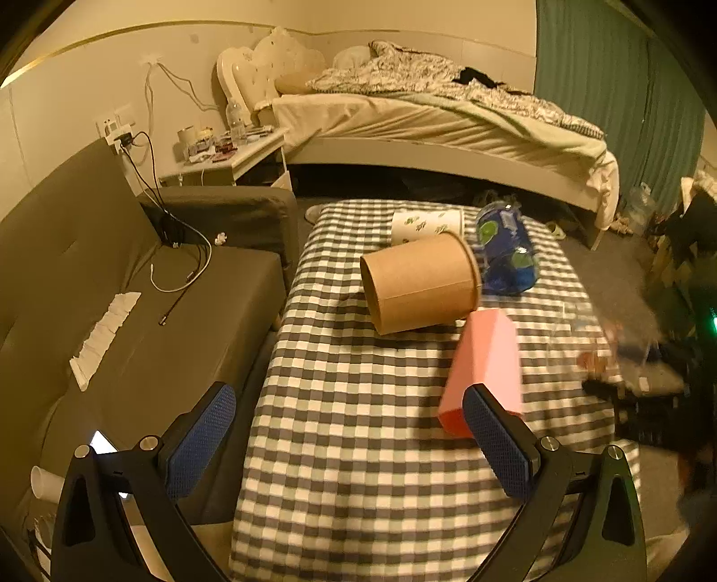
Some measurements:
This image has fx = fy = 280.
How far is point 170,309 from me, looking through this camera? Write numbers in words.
fifty-seven centimetres
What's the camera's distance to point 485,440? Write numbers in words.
nine centimetres
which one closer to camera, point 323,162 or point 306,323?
point 306,323
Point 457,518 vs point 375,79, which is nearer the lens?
point 457,518
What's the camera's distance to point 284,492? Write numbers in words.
seventeen centimetres
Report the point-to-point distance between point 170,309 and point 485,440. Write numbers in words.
sixty-nine centimetres
